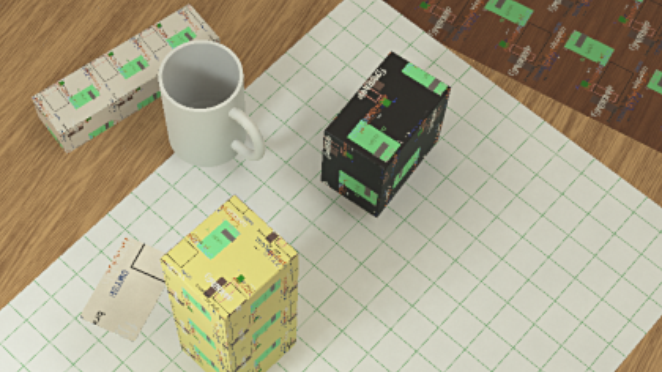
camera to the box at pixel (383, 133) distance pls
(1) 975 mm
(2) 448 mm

(1) 975 mm

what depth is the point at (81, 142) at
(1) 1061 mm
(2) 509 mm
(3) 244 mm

(1) 1061 mm

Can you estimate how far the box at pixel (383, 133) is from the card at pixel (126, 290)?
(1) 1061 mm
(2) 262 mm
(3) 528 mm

(2) 262 mm

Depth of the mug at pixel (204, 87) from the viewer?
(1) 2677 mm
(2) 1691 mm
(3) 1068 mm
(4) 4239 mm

(3) 1068 mm

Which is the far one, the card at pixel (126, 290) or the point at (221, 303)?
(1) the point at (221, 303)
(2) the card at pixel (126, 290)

(2) the card at pixel (126, 290)

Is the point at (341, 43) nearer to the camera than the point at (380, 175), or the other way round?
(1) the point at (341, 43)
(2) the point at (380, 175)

(2) the point at (380, 175)

